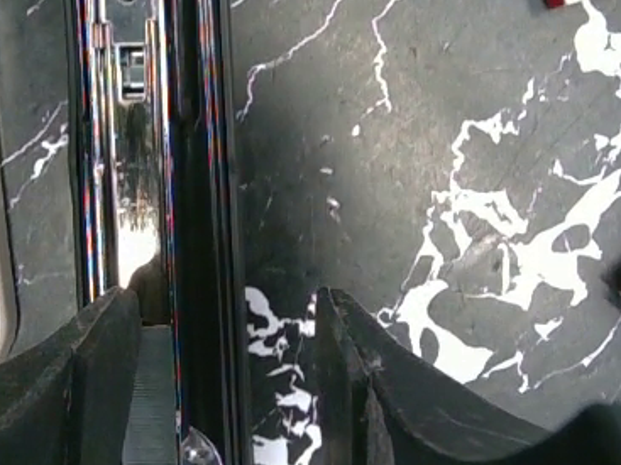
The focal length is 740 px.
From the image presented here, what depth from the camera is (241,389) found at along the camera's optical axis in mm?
181

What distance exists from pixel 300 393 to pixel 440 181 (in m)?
0.063

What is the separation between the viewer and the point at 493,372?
185 millimetres

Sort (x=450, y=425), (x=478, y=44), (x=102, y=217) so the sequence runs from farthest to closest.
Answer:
(x=478, y=44)
(x=102, y=217)
(x=450, y=425)

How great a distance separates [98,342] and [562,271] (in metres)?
0.117

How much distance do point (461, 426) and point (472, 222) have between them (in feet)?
0.350

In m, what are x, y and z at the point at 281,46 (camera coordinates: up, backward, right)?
(0.044, -0.171, -0.007)

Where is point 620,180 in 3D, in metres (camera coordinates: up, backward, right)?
(0.012, -0.178, 0.073)

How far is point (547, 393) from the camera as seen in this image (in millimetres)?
187

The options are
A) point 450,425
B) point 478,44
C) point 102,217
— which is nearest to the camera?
point 450,425

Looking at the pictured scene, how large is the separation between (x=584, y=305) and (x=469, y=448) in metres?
0.126

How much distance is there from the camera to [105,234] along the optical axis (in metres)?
0.151

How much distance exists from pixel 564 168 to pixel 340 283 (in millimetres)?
59

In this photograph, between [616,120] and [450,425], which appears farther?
[616,120]

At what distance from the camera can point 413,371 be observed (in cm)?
9.9

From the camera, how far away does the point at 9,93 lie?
0.561 ft

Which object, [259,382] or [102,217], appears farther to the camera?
[259,382]

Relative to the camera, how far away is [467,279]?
18.1cm

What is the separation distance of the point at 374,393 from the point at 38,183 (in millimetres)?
117

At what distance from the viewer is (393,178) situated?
0.177m

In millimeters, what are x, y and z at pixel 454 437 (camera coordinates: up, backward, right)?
(-20, -74, 14)

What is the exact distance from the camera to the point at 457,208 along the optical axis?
0.585 ft

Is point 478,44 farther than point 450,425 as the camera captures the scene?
Yes
